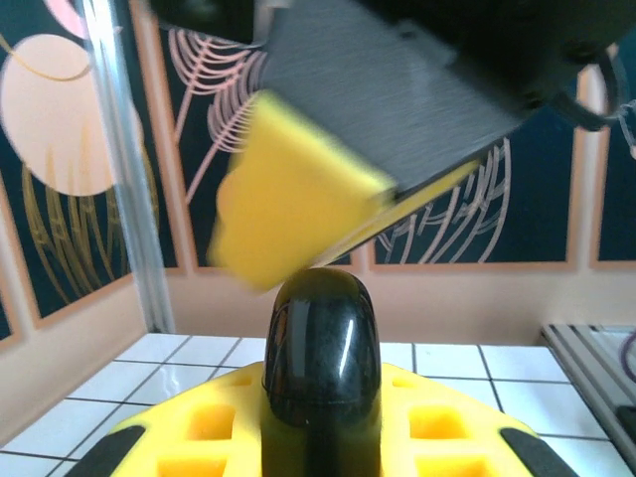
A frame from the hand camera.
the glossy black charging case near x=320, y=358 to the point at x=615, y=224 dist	27.7 inches
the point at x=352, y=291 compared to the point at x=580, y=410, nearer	The point at x=352, y=291
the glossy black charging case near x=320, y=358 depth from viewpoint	2.5 inches
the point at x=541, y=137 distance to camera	23.2 inches
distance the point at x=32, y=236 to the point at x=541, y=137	30.2 inches
